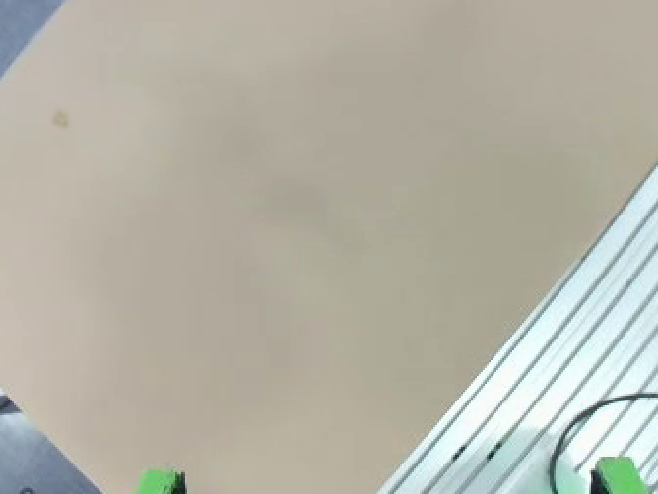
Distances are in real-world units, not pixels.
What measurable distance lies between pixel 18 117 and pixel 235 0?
269 mm

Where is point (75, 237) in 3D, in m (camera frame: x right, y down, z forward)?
(-0.263, -0.012, 0.711)

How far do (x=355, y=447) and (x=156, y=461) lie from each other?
201mm

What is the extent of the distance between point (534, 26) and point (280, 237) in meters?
0.327

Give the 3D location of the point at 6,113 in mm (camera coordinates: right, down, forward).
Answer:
(-361, -152, 737)

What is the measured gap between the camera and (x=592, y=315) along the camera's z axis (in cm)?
76.8

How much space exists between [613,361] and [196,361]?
1.507ft

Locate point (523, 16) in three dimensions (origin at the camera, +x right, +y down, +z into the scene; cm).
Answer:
(19.0, -23.3, 67.4)

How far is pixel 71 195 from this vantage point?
2.349 ft

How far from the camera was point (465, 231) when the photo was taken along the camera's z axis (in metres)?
0.660

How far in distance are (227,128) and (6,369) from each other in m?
0.346

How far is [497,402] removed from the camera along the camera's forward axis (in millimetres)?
773

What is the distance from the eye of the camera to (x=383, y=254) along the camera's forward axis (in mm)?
668

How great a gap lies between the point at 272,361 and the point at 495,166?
281mm

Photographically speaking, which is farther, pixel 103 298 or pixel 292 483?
pixel 103 298

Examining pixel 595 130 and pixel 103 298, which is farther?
pixel 103 298

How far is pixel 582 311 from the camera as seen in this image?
0.769 metres

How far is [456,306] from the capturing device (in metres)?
0.654

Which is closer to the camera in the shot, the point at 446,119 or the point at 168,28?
the point at 446,119

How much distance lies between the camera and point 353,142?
683 mm

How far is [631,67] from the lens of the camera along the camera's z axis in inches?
25.78
